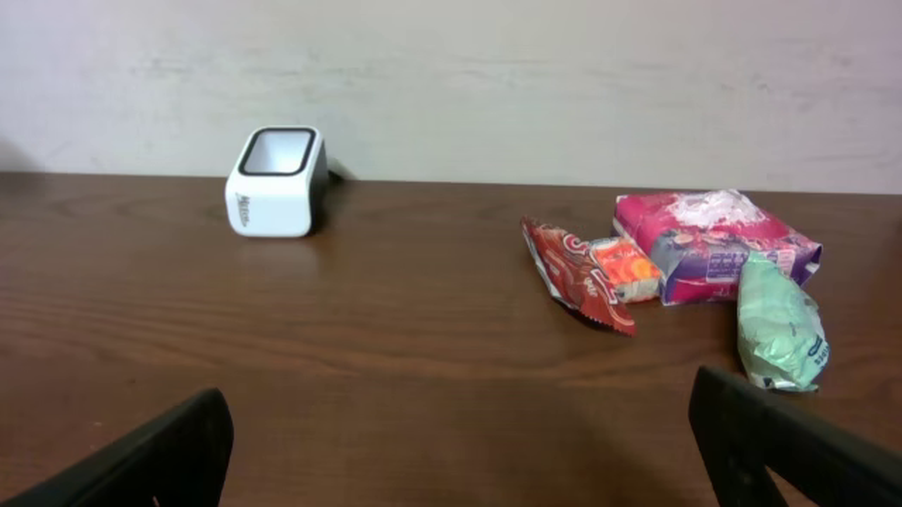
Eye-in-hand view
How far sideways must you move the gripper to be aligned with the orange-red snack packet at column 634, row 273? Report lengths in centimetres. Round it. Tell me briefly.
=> 16 centimetres right, approximately.
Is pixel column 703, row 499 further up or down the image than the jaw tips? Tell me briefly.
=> Pixel column 703, row 499 is further down in the image.
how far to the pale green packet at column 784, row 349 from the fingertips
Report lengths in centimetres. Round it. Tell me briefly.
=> It measures 29 centimetres.
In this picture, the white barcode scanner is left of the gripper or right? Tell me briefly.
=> Hmm, left.
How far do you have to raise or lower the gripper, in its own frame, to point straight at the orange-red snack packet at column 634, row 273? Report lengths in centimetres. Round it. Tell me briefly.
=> The gripper should go 10 centimetres down.
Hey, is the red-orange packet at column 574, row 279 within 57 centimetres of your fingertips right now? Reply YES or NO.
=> YES
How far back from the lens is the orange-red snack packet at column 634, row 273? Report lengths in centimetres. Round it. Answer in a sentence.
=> The camera is 38 centimetres from the orange-red snack packet at column 634, row 273.
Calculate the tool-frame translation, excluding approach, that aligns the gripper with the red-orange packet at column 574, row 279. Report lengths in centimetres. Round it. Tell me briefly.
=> Move the gripper 10 centimetres right and 11 centimetres down.
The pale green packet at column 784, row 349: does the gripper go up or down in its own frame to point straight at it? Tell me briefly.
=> Move the gripper down.
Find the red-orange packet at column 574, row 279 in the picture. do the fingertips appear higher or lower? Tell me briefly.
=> In the picture, the fingertips appear lower than the red-orange packet at column 574, row 279.
